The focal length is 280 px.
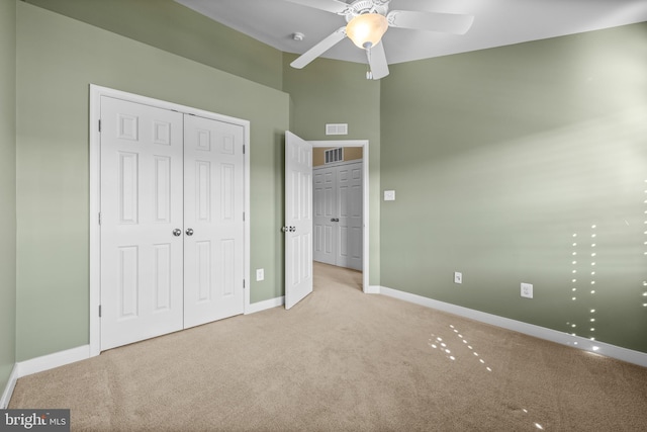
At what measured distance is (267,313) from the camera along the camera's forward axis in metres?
3.06

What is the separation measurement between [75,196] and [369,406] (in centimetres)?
245

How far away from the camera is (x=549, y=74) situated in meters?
2.54

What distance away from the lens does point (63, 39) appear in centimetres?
203

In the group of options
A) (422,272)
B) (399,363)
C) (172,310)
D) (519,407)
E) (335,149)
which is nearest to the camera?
(519,407)

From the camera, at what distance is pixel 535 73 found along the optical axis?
2602mm

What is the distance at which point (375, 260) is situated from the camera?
3.82 meters

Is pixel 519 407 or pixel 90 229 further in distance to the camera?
pixel 90 229

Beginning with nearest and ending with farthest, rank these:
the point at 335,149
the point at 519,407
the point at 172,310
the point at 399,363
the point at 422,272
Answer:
the point at 519,407
the point at 399,363
the point at 172,310
the point at 422,272
the point at 335,149

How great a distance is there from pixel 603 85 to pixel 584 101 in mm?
150

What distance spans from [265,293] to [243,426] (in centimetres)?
176

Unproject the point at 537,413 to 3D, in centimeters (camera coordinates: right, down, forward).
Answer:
(119, 110, 158)

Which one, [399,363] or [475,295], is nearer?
[399,363]

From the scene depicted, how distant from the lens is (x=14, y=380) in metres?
1.80

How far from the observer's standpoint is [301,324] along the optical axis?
2781 millimetres

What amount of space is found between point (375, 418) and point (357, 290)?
2.41 meters

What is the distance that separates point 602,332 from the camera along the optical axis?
2305mm

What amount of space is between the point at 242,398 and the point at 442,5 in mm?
3328

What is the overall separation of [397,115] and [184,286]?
3.09 m

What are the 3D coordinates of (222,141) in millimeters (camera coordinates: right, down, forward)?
(-1004, -747, 2844)

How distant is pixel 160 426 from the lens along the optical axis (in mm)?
1468

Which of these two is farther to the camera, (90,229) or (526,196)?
(526,196)

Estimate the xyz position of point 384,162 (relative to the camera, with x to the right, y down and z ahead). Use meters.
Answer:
(0.80, -0.70, 3.74)
